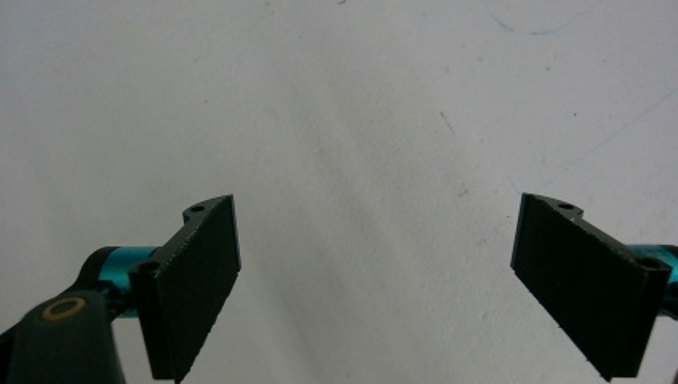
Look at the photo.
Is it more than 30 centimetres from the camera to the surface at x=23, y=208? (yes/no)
no

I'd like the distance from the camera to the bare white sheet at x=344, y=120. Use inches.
7.2 inches

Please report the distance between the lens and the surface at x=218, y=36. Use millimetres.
180 millimetres

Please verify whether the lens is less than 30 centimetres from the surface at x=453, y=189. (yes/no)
yes

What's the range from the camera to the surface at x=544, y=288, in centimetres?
8.7 centimetres

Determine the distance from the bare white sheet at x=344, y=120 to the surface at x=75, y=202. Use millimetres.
135 millimetres

